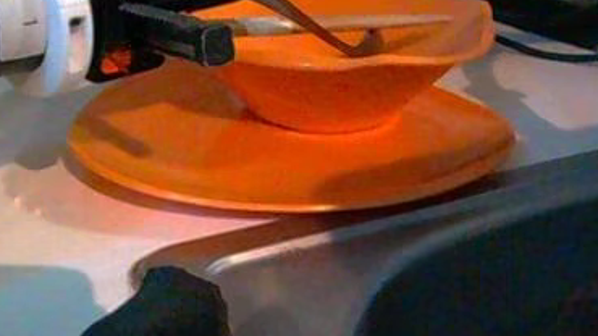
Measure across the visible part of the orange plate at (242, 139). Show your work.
Actual span ~ 21.3 cm
Edge pixels: (74, 122), (497, 165)
Apparent span = sqrt((497 - 74)**2 + (165 - 122)**2) = 425 px
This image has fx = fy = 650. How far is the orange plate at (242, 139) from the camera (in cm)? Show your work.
Depth = focal length * actual span / apparent span = 650 * 21.3 / 425 = 32.6 cm
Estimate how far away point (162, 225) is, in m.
0.28
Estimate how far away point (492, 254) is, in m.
0.31
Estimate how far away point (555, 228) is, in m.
0.33
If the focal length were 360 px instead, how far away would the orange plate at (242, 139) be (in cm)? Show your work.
Depth = focal length * actual span / apparent span = 360 * 21.3 / 425 = 18.0 cm
